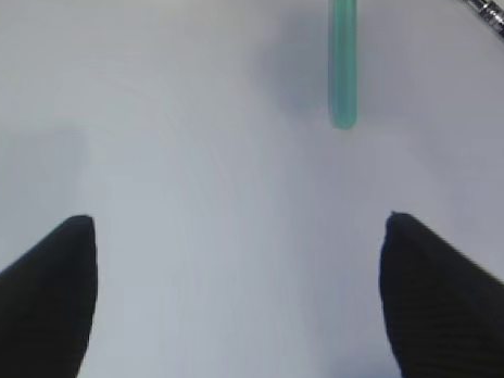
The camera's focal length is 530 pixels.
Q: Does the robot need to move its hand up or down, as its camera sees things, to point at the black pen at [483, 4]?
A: Up
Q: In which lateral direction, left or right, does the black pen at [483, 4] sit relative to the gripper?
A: Right
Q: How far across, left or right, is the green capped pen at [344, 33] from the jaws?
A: Right 7.2 centimeters
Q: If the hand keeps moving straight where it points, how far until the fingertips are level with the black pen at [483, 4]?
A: 25.9 centimeters
